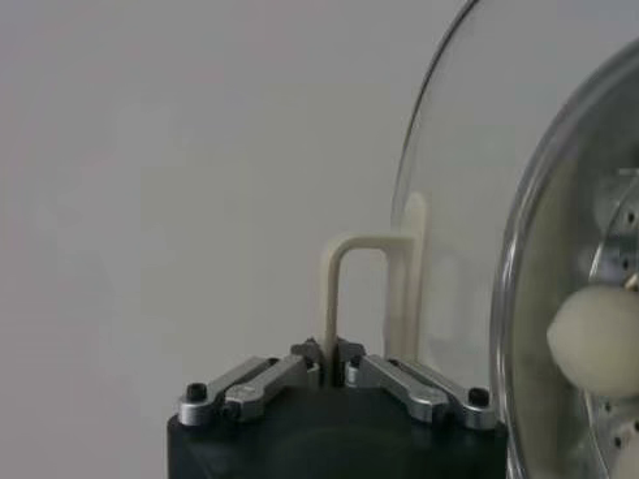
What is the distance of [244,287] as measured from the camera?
497mm

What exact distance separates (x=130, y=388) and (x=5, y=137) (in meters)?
0.326

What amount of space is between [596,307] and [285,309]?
311mm

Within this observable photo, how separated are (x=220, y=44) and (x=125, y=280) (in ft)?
0.941

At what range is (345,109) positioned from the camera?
465mm

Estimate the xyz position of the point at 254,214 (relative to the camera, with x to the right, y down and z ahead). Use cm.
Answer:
(-7.4, -2.9, 48.2)

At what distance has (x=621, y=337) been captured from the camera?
273 mm

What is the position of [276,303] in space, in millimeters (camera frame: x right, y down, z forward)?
(-51, 75, 500)

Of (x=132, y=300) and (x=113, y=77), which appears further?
(x=132, y=300)

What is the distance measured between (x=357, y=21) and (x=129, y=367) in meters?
0.476

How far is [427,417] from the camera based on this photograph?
14.9 centimetres

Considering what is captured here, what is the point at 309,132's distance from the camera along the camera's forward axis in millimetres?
468

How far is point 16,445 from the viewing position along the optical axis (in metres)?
0.533

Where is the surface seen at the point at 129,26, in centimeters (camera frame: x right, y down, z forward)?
(-20.4, -22.8, 45.2)

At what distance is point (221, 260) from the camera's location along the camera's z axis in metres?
0.492

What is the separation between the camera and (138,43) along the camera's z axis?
1.492 feet

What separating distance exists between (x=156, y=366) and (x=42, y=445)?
0.629 feet

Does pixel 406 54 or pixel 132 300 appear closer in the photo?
pixel 406 54

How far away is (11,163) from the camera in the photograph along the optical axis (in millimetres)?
476

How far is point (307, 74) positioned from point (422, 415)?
1.291ft
